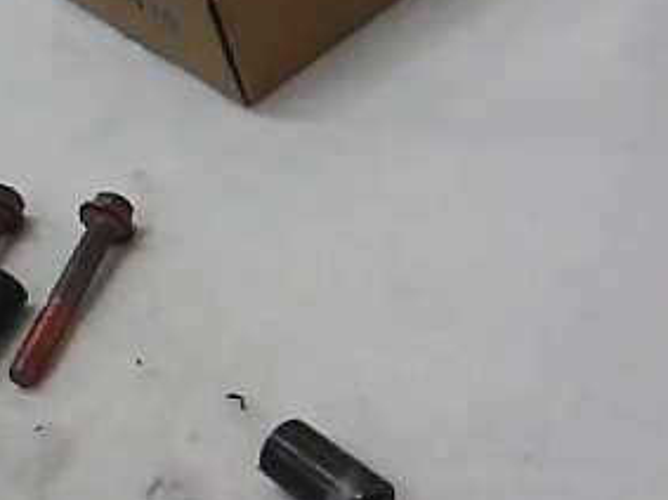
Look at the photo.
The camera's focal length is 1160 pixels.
Which of the surface at <374, 262> and the surface at <34, 126> is at the greater distance from the camera?
the surface at <34, 126>
The surface at <527, 446> or the surface at <149, 211>: which one is farther away from the camera?
the surface at <149, 211>
Of the surface at <369, 487> and the surface at <69, 340>, which has the smaller depth?
the surface at <369, 487>
Estimate the distance from the camera to the surface at <251, 104>.
433 mm
What distance separates the surface at <34, 126> from the surface at <251, 104>?
92 mm
how far away is the surface at <149, 211> from the surface at <527, 446>
166 mm
